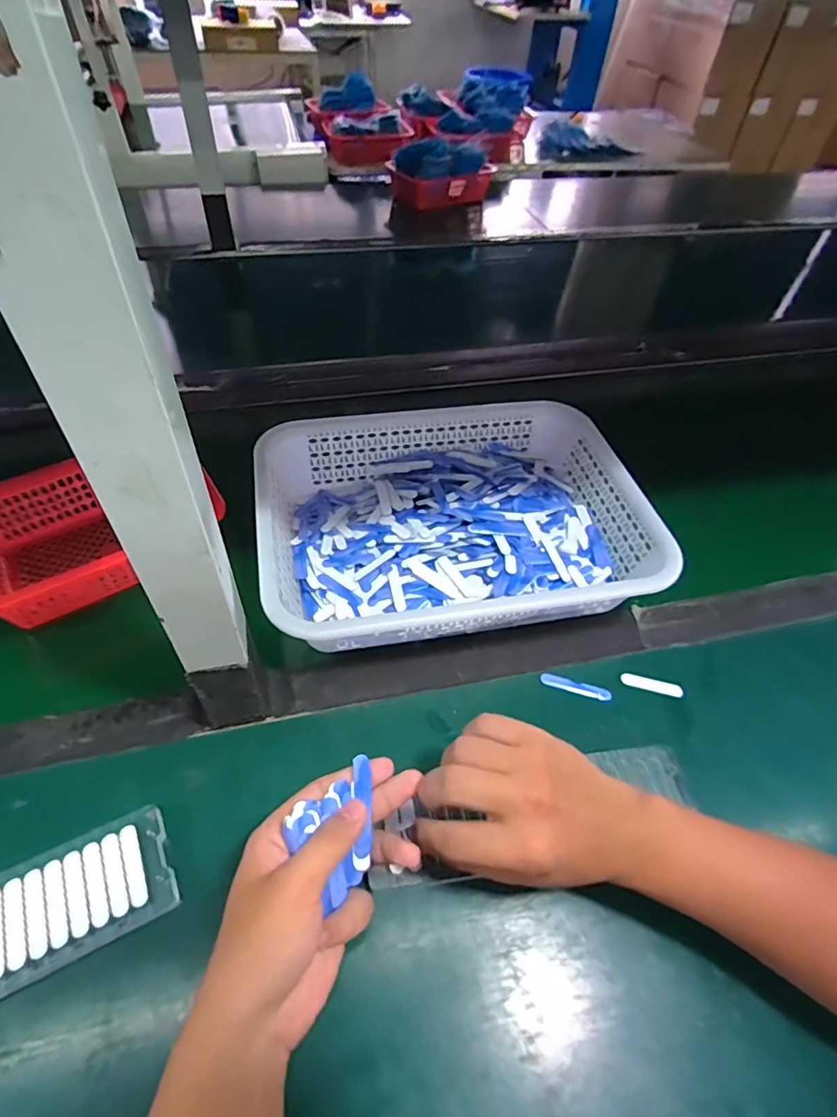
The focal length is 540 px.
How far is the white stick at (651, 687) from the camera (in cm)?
47.3
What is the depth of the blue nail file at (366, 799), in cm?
32.8
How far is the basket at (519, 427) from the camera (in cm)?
53.8
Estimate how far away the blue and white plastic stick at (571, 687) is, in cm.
46.9
